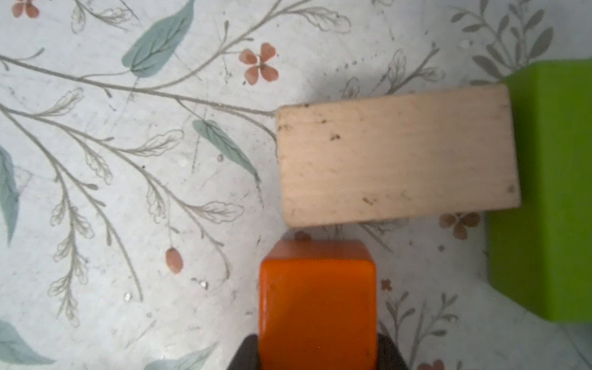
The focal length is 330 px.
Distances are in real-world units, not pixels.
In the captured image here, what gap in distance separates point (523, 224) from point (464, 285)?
0.104 feet

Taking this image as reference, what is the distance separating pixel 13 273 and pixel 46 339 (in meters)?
0.024

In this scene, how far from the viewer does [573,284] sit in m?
0.076

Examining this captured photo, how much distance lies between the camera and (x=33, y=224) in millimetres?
122

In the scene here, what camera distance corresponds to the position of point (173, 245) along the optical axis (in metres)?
0.117

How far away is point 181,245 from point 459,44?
114 millimetres

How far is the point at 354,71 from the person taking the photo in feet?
0.364

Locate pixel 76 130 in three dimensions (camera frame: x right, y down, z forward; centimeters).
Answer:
(-7.5, -1.8, 12.1)

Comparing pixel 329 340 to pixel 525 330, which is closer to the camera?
pixel 329 340

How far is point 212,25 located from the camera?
11.7cm

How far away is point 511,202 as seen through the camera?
0.078m

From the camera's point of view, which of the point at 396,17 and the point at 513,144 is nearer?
the point at 513,144

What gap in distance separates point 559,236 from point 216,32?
0.385 feet

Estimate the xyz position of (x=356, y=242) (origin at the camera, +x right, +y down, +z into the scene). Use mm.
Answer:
(20, 17, 106)

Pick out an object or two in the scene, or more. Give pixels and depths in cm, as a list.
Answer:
- tan block (398, 155): 8.1 cm
- floral mat (67, 82): 12.1 cm
- orange block (317, 288): 8.0 cm
- green block (580, 189): 7.6 cm

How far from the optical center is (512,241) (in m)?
0.090

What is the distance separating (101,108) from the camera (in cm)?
12.0
